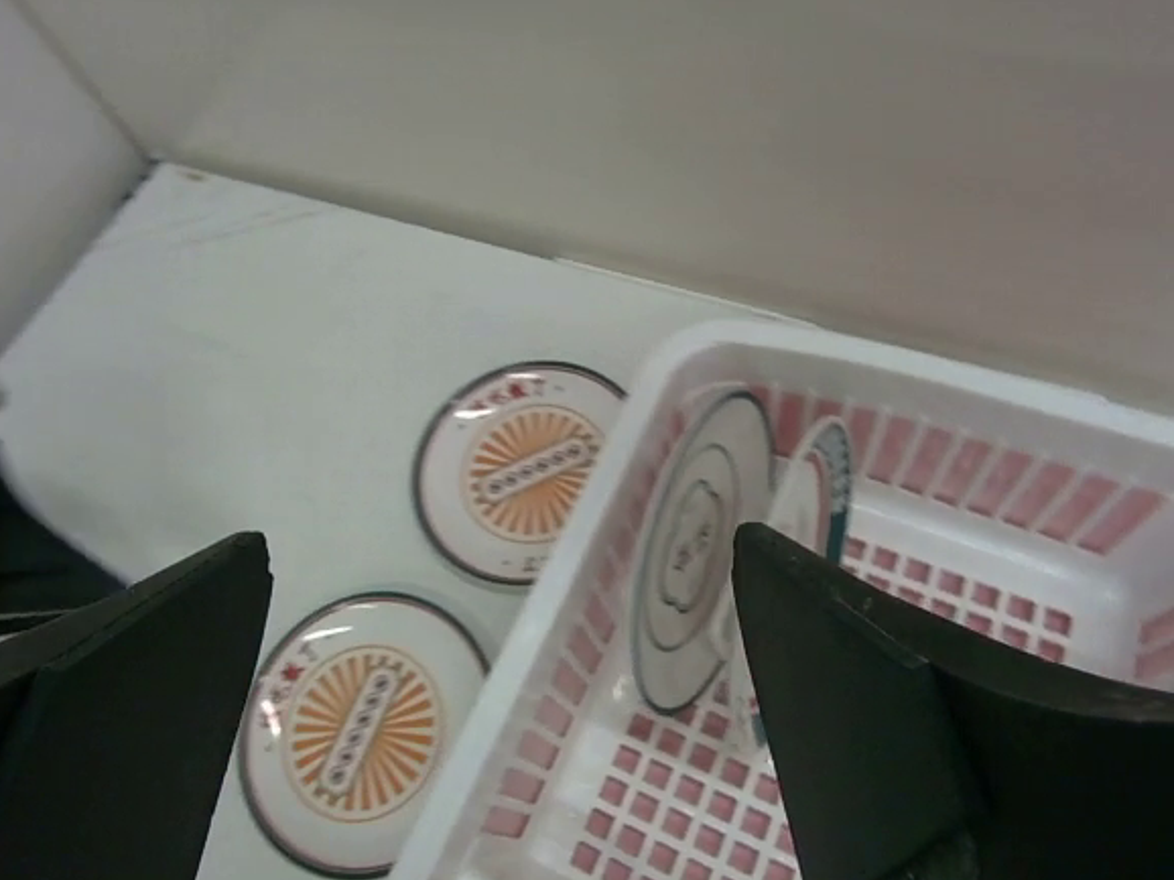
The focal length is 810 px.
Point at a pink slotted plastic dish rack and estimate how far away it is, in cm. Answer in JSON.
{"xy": [1008, 494], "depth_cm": 45.5}
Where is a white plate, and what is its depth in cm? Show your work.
Pixel: (364, 698)
Edge pixels: (285, 851), (411, 599)
Apparent span = sqrt((411 - 285)**2 + (851 - 599)**2) = 282 px
Real span ~ 17.7 cm
Depth = focal length * real span / apparent span = 810 * 17.7 / 282 = 50.8 cm
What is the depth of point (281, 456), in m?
0.651
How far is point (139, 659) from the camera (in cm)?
10.0
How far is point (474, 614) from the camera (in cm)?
55.7
